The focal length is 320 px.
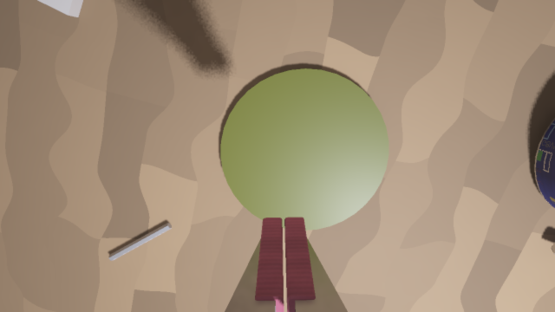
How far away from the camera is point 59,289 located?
0.736ft

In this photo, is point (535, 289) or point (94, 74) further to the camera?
point (535, 289)

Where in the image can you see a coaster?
[304, 148]

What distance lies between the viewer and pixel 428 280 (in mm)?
219

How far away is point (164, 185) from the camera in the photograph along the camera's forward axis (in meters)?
0.201

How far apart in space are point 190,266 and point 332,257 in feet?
0.319

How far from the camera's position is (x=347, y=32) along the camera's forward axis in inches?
6.85

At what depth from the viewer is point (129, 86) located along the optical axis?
0.184 meters

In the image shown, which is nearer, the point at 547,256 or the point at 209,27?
the point at 209,27

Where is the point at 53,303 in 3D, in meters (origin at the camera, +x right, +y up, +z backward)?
(-0.161, -0.106, -0.228)

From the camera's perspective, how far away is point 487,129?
0.188 metres

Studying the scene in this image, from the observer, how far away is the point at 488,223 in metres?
0.206

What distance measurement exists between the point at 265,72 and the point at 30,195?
170 mm

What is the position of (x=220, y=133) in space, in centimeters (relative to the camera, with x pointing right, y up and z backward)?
(-3.4, 1.4, -19.1)

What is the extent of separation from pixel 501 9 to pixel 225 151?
0.170 m

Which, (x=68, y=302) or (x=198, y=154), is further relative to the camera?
(x=68, y=302)

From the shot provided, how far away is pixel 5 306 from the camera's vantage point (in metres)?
0.229

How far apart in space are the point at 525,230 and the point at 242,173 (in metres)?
0.188
